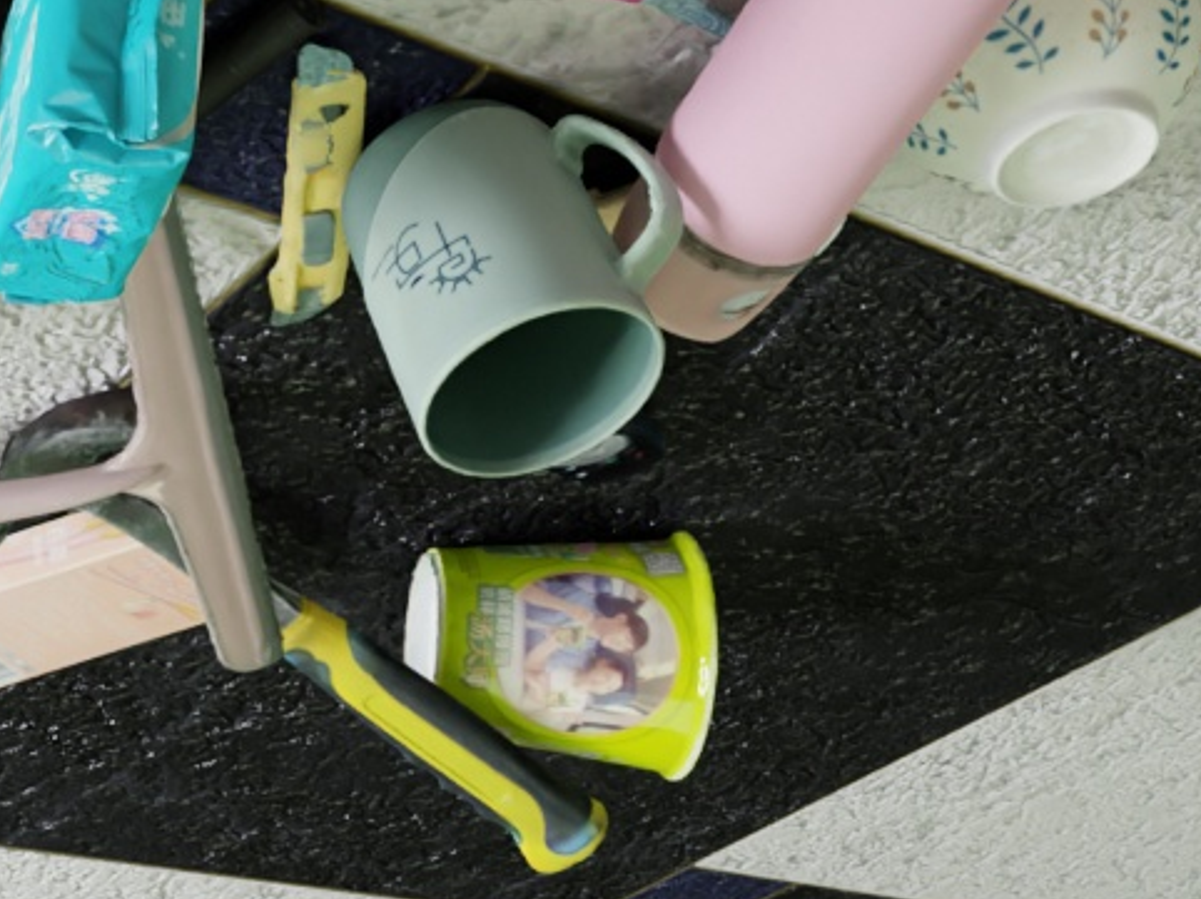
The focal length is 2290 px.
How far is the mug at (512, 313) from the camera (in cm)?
75.5
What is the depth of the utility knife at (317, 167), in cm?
79.9
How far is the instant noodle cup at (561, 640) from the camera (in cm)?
103.5
